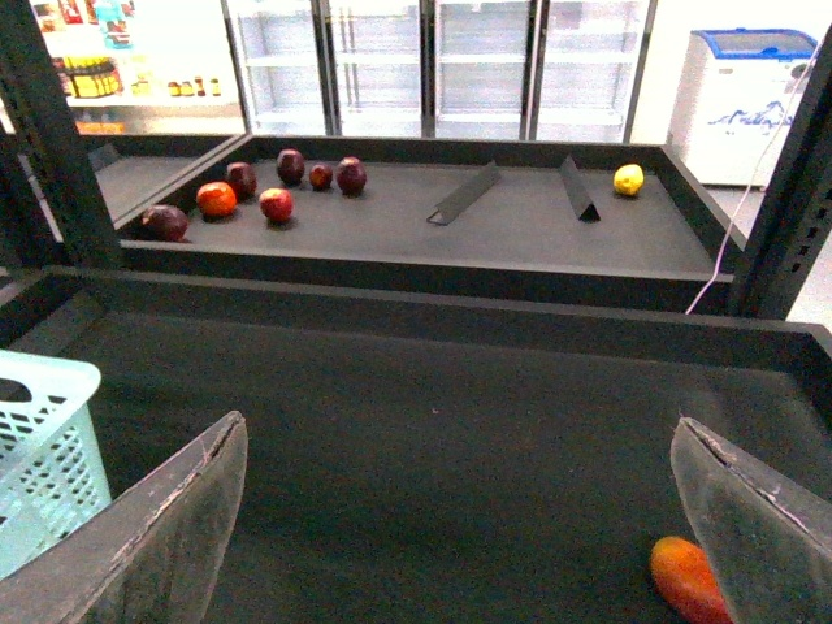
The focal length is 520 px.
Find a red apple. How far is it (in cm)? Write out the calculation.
Position in the image: (276, 200)
Edge pixels: (260, 206), (293, 206)
Size in the image = 293 - 260 = 33 px
Physical size: about 7.3 cm
Distance from the camera = focal length * physical size / size in the image = 520 * 7.3 / 33 = 115.0 cm
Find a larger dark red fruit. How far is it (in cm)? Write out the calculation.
Position in the image: (290, 159)
Edge pixels: (290, 150), (290, 185)
Size in the image = 185 - 150 = 35 px
Physical size: about 9.0 cm
Distance from the camera = focal length * physical size / size in the image = 520 * 9.0 / 35 = 133.7 cm
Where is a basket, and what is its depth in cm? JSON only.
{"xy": [53, 480], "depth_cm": 44.7}
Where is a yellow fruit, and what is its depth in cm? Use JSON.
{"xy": [628, 181], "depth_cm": 125.4}
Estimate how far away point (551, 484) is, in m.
0.587
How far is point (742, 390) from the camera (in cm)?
70.8
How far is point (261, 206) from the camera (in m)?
1.186
